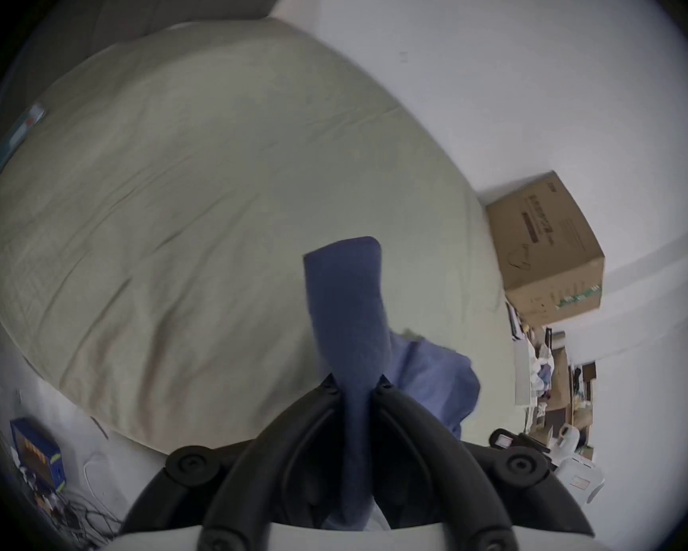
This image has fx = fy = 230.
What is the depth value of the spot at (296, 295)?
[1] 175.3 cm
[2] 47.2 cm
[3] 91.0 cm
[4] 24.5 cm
4
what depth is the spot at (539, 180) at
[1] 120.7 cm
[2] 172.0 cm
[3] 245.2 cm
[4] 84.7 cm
4
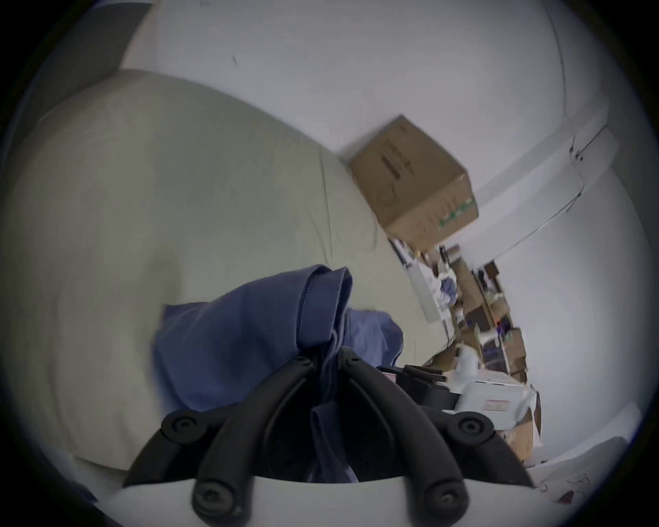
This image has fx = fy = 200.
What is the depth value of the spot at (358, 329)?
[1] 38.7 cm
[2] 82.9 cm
1
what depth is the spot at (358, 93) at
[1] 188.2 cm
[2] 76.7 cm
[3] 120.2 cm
2
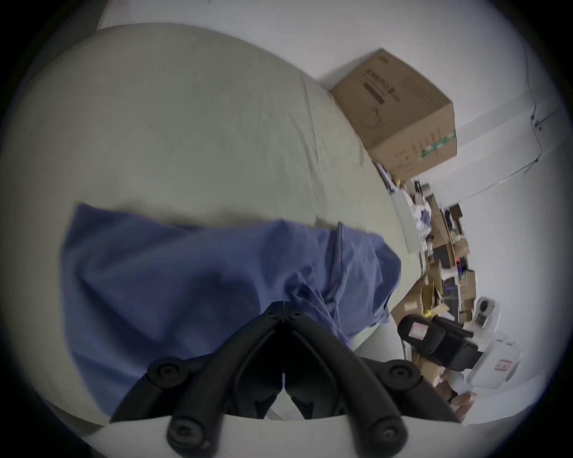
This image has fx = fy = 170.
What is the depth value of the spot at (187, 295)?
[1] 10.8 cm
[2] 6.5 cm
1
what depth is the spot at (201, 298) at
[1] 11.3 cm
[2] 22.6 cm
1
